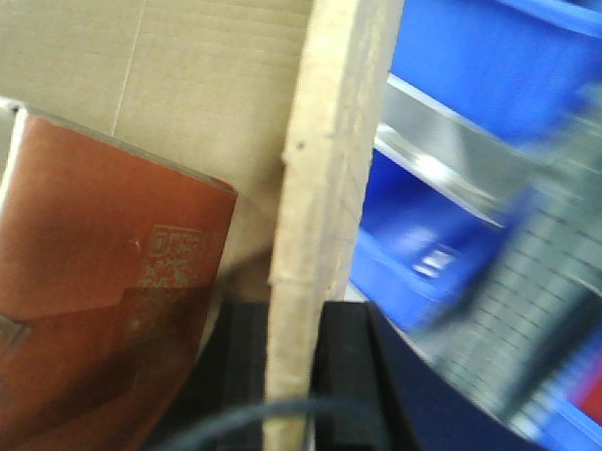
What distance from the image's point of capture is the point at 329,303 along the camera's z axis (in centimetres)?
10.5

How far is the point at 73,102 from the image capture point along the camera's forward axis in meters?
0.298

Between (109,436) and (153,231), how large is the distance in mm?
84

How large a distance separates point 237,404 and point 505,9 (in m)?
0.480

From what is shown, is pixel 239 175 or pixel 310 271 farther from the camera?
pixel 239 175

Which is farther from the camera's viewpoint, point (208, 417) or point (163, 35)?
point (163, 35)

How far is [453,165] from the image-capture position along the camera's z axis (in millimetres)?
581

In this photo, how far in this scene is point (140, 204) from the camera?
0.558 ft

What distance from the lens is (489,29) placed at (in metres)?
0.475

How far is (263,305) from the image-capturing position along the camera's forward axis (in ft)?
0.337

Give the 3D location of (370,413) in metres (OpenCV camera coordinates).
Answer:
(0.011, 0.030, 0.079)

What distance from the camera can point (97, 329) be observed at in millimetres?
165

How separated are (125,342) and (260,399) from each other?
0.120 meters

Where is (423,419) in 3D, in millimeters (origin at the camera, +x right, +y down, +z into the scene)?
(17, 28, 71)

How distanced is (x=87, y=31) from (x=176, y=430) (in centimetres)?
28.9

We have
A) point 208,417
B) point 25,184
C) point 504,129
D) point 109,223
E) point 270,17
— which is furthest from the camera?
point 504,129

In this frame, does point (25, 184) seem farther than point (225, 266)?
No

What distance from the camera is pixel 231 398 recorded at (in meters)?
0.080

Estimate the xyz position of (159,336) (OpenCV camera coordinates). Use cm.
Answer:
(-6.1, 4.8, 21.2)

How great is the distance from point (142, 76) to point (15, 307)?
7.45 inches

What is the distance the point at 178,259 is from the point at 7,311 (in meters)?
0.075

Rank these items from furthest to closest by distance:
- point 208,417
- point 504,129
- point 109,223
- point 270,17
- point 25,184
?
point 504,129 > point 270,17 > point 109,223 > point 25,184 > point 208,417

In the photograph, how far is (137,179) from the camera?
16.8 centimetres
